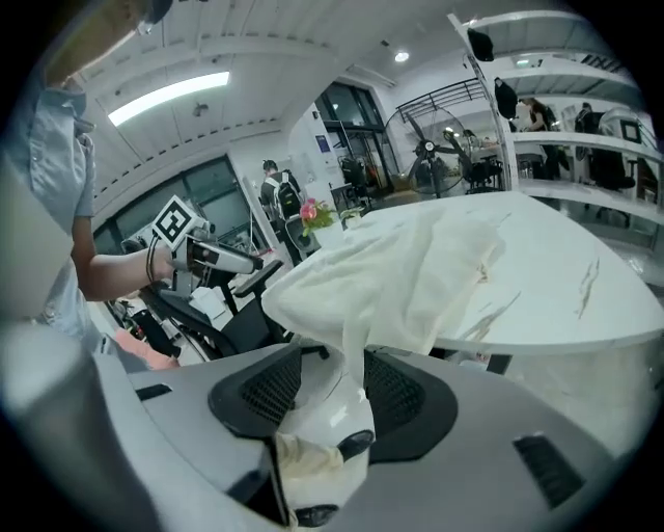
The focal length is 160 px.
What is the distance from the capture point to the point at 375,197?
175.40 inches

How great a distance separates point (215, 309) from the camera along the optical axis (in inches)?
86.28

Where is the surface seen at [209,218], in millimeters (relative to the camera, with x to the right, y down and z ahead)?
(-2329, -957, 2420)

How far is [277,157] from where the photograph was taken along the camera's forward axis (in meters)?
2.652

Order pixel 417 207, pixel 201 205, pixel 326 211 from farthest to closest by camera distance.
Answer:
pixel 201 205, pixel 417 207, pixel 326 211

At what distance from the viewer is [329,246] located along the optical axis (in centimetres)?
46.8

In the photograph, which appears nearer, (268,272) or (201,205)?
(268,272)

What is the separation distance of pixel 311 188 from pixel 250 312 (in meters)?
2.601

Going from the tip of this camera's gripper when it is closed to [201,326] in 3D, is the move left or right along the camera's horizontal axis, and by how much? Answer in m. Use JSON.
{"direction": "left", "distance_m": 0.492}

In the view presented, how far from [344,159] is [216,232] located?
3457 mm

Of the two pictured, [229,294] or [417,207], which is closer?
[417,207]

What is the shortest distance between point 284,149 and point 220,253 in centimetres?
359.1

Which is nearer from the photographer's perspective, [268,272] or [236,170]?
[268,272]

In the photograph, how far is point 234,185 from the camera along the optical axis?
2592 mm

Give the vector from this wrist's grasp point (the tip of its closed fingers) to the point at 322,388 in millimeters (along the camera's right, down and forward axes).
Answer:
(-57, 633, 677)

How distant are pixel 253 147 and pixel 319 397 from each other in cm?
377.0

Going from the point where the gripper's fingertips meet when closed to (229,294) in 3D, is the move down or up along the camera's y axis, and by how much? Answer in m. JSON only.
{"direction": "down", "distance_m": 0.121}

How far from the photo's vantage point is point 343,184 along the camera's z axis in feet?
11.974

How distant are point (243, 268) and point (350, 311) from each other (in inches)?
7.44

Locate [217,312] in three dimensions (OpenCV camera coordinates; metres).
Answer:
(-1.924, 0.706, 2.217)

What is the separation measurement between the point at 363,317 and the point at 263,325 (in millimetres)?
727

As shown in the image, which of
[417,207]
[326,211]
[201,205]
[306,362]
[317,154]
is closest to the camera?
[326,211]

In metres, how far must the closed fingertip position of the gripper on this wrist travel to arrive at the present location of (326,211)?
0.379

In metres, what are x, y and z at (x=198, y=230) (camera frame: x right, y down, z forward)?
(-0.227, -0.067, 0.213)

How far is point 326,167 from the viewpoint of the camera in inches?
129.95

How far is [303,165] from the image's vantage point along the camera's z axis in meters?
2.790

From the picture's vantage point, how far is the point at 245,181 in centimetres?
226.8
